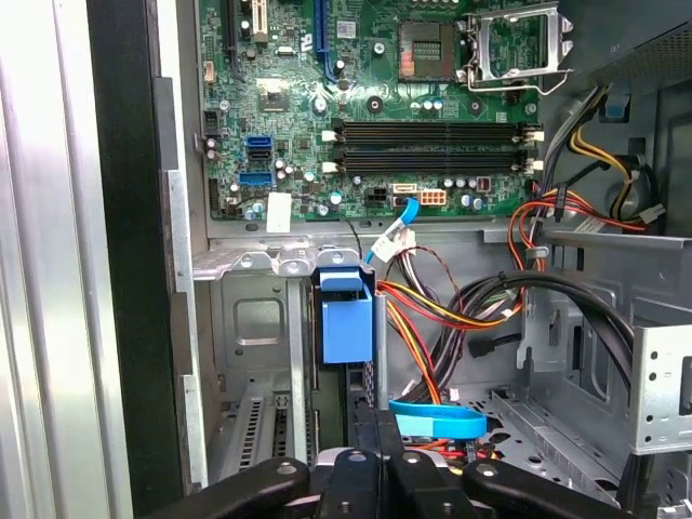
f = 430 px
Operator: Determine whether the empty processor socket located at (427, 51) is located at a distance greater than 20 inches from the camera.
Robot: No.
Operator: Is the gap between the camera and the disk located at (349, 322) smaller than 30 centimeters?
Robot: Yes.
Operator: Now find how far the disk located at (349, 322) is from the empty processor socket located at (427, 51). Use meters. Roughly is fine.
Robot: 0.23 meters.
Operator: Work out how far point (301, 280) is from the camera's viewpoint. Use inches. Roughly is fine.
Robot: 7 inches.
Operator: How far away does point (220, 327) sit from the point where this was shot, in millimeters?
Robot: 328 millimeters.
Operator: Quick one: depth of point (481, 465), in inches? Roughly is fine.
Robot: 4 inches.
